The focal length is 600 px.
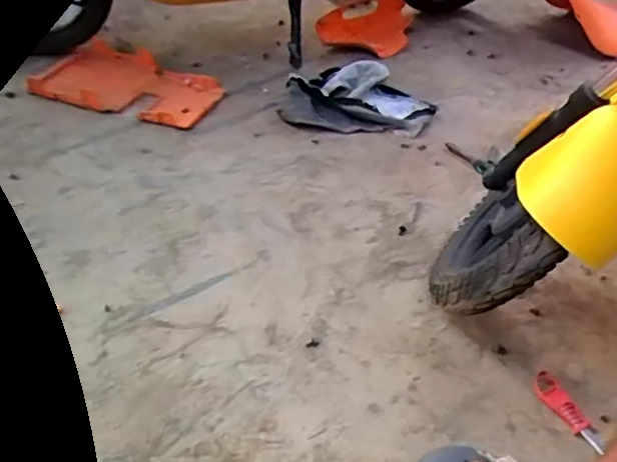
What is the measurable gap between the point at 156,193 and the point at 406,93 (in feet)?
2.292

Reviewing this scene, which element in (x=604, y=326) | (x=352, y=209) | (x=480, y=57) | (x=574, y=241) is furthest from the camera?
(x=480, y=57)

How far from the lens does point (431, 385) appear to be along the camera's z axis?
0.883 m

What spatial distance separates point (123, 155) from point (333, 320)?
0.566m

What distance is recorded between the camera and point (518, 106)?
4.921 feet

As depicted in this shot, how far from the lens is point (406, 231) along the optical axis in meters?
1.117

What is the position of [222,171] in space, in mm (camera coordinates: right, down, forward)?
(-174, -121, 1219)

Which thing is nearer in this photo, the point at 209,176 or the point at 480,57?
the point at 209,176

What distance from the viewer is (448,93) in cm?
154.8

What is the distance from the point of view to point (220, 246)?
1.054 metres

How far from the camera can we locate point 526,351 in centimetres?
93.6

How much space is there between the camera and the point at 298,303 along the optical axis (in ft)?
3.220

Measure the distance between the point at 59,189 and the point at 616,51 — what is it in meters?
1.559

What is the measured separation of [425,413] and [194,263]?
44.6cm

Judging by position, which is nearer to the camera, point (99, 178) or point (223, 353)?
point (223, 353)

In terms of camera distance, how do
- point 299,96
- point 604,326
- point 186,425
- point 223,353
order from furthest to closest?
point 299,96, point 604,326, point 223,353, point 186,425

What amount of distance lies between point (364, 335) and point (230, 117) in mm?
659

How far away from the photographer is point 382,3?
6.069 ft

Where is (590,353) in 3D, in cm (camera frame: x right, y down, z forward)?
(45.2, 19.7, 95.9)

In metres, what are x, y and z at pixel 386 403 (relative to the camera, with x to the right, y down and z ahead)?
(0.111, 0.247, 0.857)

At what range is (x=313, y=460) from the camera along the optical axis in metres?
0.792

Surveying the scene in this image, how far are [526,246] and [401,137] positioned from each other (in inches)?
27.34

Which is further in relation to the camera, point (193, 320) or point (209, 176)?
point (209, 176)
